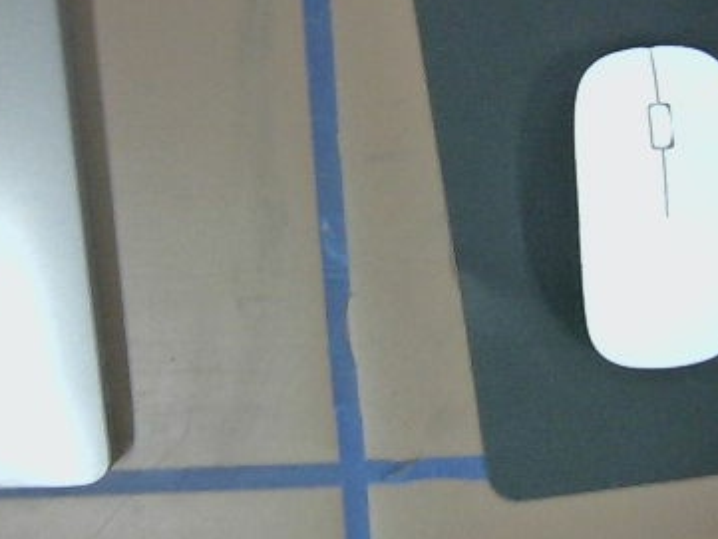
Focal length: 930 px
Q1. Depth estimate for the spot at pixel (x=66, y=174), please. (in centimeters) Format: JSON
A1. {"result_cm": 33.7}

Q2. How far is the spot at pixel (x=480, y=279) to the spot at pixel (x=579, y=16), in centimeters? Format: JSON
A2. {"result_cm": 9.9}

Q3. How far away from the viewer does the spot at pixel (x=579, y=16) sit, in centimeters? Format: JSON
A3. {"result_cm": 31.3}

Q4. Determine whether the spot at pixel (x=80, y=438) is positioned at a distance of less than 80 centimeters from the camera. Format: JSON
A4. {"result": true}

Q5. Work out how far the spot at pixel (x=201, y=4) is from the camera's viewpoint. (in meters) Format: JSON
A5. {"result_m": 0.328}

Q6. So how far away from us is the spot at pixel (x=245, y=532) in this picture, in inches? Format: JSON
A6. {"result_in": 14.3}

